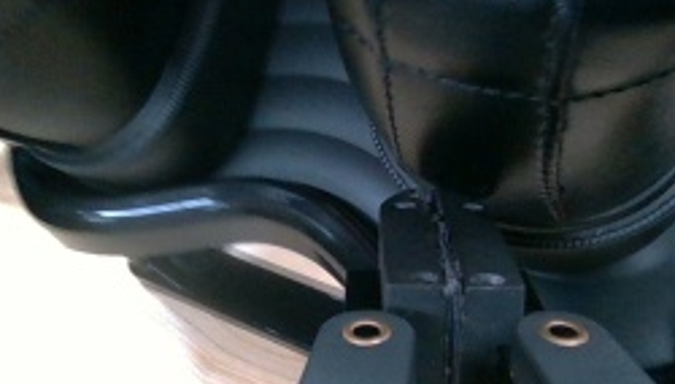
Do you think the black leather shoe @ [568, 60] or the point at [568, 196] is closer to the camera? Tell me briefly.
Answer:
The black leather shoe @ [568, 60].
Do you think the point at [225, 82] or the point at [508, 374] is closer to the camera? Tell me briefly.
Answer:
The point at [508, 374].
Do you think the point at [187, 117] or the point at [649, 239] is closer to the camera? Tell me briefly.
Answer:
The point at [649, 239].
Do you think the point at [287, 293] or the point at [295, 160] is closer to the camera? Tell me briefly.
Answer:
The point at [295, 160].
Distance from the point at [187, 117] to the black leather shoe @ [568, 60]? Tell me briefly.
Answer:
I'd say 13.6 centimetres.
Estimate the true distance between the point at [649, 239] and the point at [295, 160]. Tell me briefly.
Answer:
Just about 10.9 centimetres.
Find the distance between the point at [568, 196] and the point at [287, 293]. Tell me briefly.
Answer:
Somewhere around 20.3 centimetres.
For the log: distance between the point at [508, 374] and the point at [225, 82]? Tell me briefly.
Answer:
That's roughly 13.9 centimetres.
